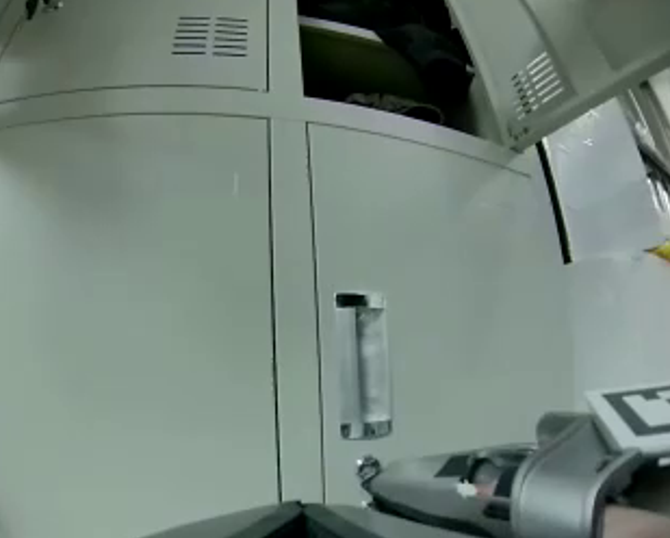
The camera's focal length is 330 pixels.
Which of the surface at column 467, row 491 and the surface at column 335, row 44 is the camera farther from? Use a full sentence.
Between the surface at column 467, row 491 and the surface at column 335, row 44, the more distant from the lens is the surface at column 335, row 44.
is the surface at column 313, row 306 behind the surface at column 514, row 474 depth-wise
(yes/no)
Yes
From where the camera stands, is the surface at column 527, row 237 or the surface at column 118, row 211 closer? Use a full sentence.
Of the surface at column 527, row 237 and the surface at column 118, row 211, the shallower in depth is the surface at column 118, row 211.
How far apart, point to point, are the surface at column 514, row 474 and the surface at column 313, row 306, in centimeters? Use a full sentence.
The direct distance between the surface at column 514, row 474 and the surface at column 313, row 306 works out to 15.9 cm.
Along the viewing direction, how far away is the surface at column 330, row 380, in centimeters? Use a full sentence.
The distance from the camera to the surface at column 330, row 380 is 21.7 cm.
